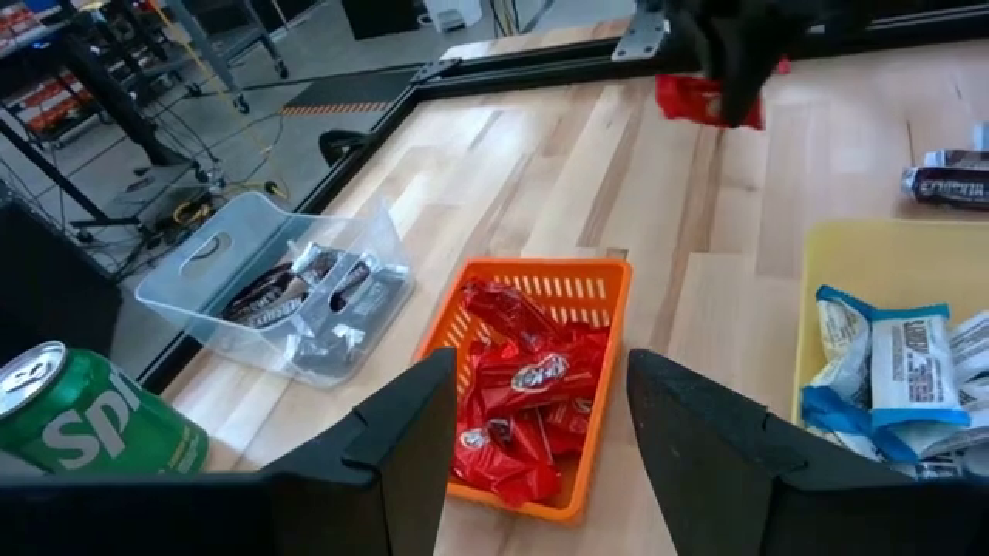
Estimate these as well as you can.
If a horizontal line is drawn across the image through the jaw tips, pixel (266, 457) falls below it.
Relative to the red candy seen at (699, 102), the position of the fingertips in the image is lower.
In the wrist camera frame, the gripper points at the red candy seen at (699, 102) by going up.
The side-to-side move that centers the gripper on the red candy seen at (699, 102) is 13cm right.
